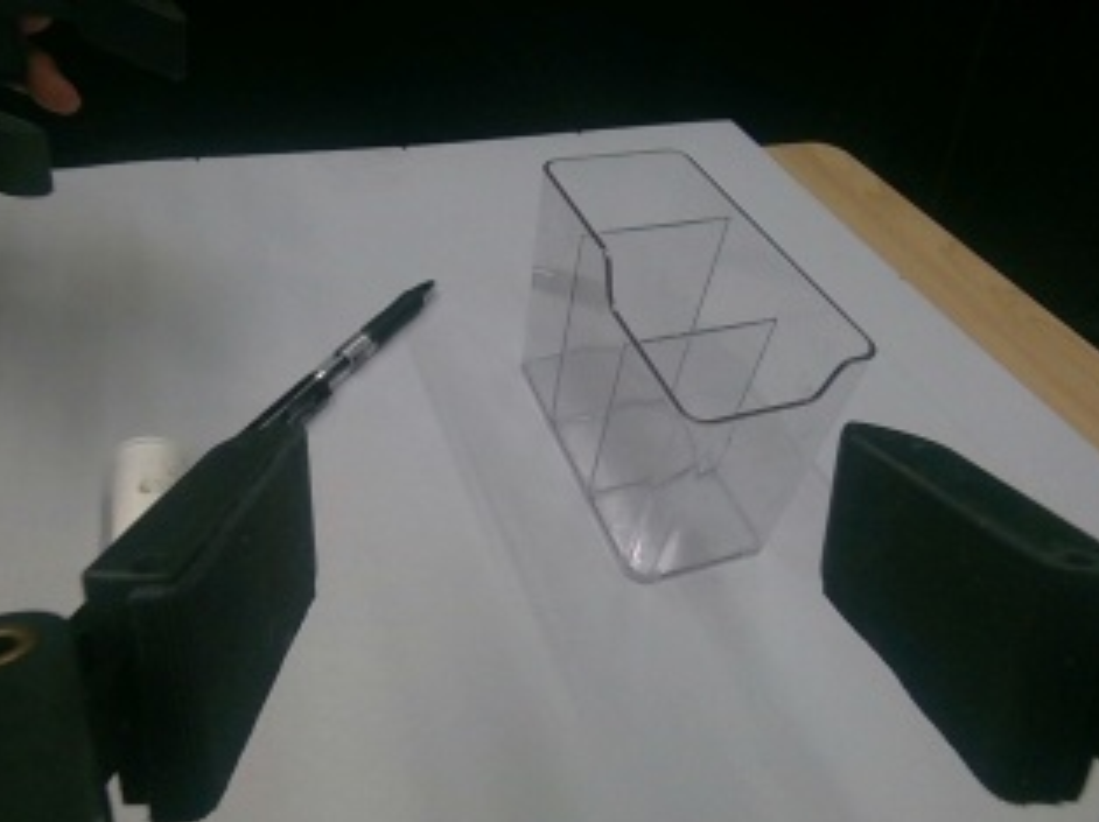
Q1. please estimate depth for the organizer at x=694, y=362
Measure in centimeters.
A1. 26.8

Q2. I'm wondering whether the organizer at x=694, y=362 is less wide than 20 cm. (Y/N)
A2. Y

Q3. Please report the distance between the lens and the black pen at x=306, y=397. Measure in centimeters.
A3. 32.3

